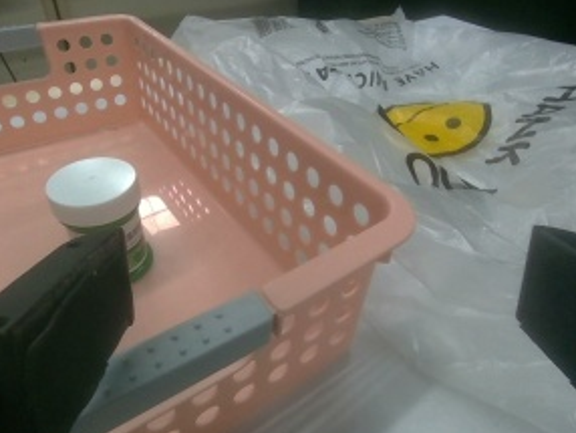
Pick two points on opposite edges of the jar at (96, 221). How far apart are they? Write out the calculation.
Real size ≈ 3.1 cm
Edge pixels: (67, 227), (138, 213)
Size in pixels = sqrt((138 - 67)^2 + (227 - 213)^2) = 72 px
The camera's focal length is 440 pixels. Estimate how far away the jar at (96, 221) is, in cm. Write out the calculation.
Distance from the camera = focal length * real size / size in pixels = 440 * 3.1 / 72 = 18.9 cm
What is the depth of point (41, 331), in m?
0.061
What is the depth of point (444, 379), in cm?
19.2
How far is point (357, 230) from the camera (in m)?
0.173
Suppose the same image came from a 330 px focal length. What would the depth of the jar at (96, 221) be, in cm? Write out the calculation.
Distance from the camera = focal length * real size / size in pixels = 330 * 3.1 / 72 = 14.2 cm
